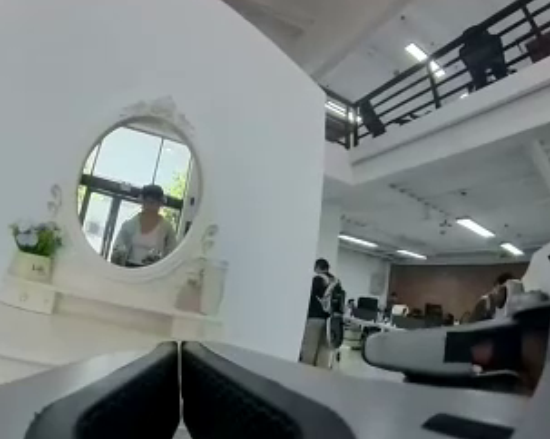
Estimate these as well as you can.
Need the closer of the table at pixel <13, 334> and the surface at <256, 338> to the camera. the table at pixel <13, 334>
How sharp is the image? The image is somewhat soft and low in detail, especially in the background.
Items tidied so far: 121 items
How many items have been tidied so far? 121 items
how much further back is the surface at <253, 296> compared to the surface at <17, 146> 418 mm
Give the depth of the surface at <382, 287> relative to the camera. 7676 mm
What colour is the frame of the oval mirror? White
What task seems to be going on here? The closed gripper is facing a white dressing table with a mirror, but no clear task can be seen yet.
